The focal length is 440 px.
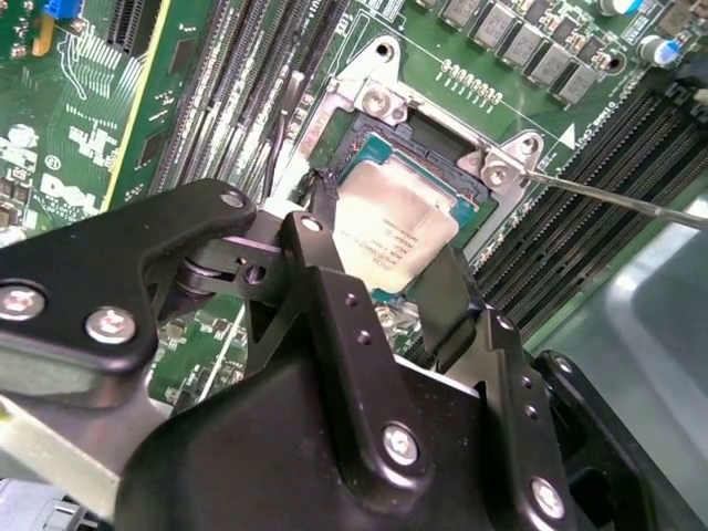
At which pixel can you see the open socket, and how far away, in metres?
(365, 137), 0.143 metres

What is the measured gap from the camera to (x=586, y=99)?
137 millimetres

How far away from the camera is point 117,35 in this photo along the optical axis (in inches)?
4.81

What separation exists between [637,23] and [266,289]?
0.130 meters

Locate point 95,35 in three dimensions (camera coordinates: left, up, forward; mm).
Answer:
(78, 69, 131)

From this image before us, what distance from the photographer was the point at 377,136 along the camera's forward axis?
140mm

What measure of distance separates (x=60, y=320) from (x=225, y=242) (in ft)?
0.148

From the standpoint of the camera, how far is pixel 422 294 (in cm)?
15.9

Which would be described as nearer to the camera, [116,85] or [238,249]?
[238,249]

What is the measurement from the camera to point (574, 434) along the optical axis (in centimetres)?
10.3

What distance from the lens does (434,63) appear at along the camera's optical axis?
133 mm

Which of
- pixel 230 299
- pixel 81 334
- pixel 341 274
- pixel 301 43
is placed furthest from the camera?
pixel 230 299

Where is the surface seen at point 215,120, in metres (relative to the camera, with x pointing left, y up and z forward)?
(0.044, 0.046, 0.141)

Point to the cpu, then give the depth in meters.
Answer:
[389, 227], 0.150 meters

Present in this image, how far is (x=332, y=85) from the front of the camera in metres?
0.135

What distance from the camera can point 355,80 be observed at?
13.5 centimetres

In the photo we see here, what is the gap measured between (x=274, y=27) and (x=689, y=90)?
11.9cm

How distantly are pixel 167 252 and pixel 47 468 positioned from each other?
0.040 meters

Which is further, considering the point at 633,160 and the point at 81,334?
the point at 633,160

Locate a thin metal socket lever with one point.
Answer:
(620,199)
